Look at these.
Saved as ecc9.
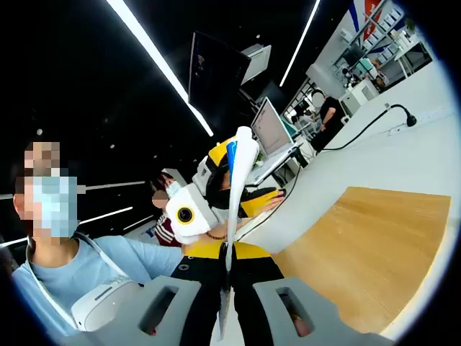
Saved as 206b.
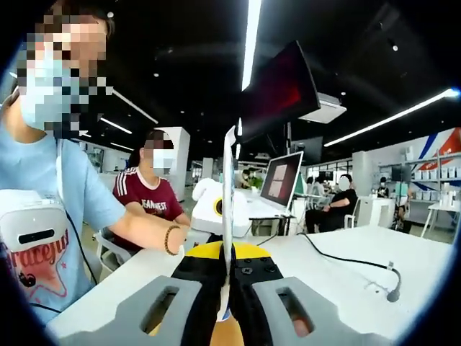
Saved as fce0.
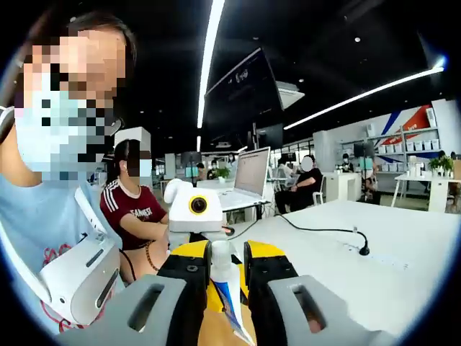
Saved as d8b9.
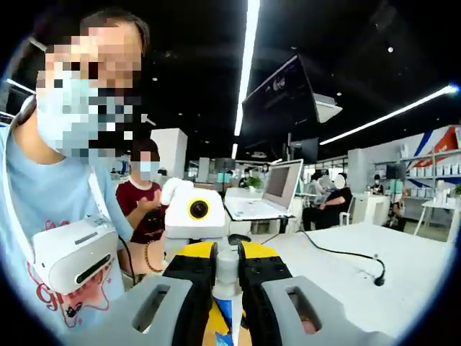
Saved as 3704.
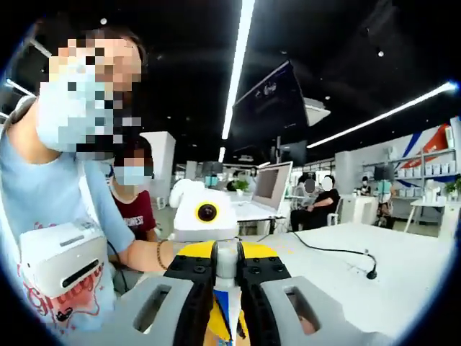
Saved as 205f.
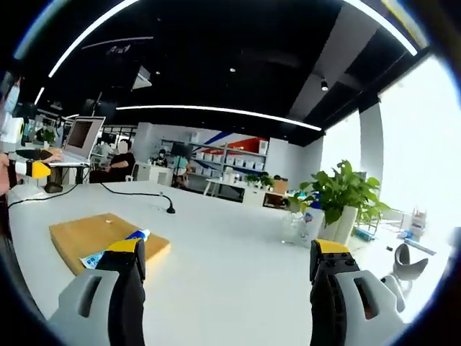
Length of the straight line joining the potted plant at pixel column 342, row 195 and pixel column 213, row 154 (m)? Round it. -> Approx. 5.0 m.
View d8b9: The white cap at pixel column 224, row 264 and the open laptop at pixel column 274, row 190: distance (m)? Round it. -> Approx. 0.8 m.
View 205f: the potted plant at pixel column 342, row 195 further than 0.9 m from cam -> Nope.
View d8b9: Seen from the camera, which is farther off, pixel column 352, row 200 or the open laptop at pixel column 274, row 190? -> Pixel column 352, row 200.
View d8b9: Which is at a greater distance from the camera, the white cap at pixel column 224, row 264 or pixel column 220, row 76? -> Pixel column 220, row 76.
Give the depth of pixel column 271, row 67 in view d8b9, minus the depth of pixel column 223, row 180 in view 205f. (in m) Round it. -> -1.1 m.
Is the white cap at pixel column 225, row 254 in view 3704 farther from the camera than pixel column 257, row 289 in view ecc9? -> Yep.
